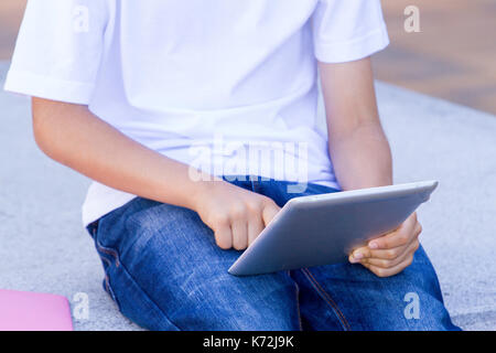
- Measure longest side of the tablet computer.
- 0.25 meters
